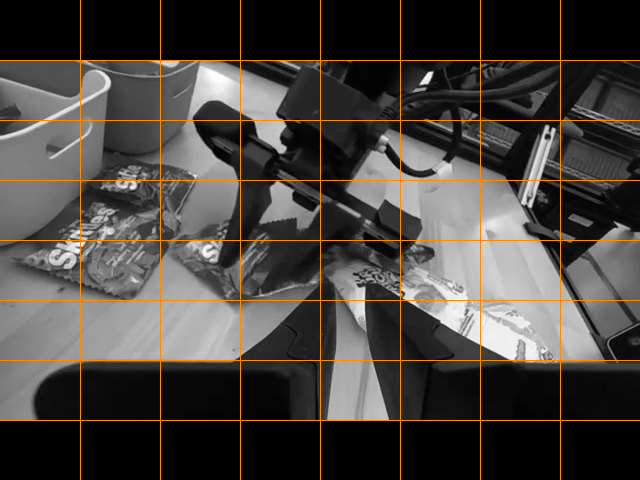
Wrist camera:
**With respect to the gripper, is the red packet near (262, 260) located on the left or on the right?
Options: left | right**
left

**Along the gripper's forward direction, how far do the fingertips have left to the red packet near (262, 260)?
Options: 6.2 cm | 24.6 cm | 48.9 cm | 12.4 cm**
12.4 cm

